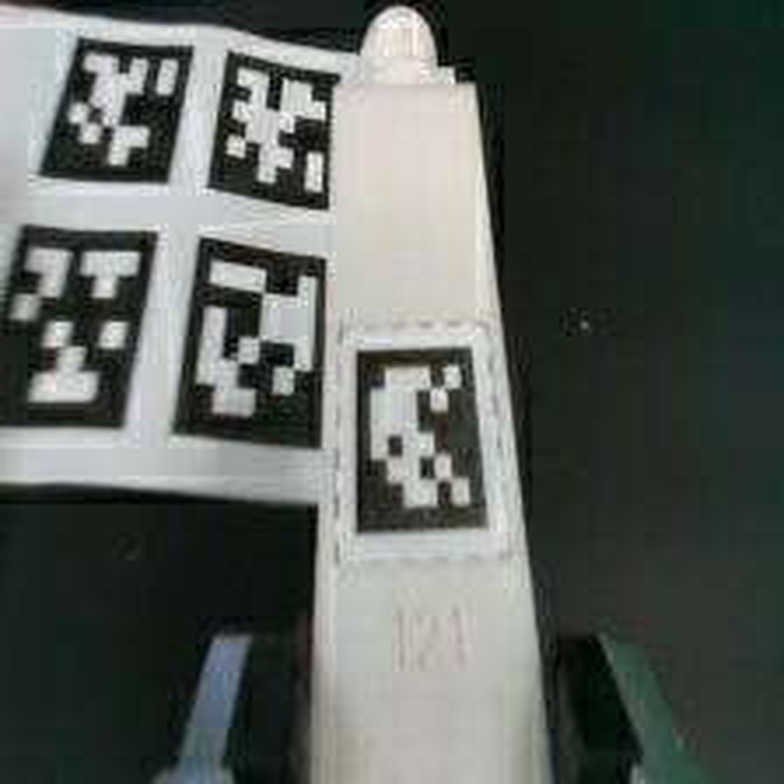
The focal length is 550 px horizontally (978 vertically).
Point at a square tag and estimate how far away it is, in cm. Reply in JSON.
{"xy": [120, 103], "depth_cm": 22.2}
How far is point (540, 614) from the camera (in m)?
0.170
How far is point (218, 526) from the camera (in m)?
0.169
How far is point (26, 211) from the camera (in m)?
0.199
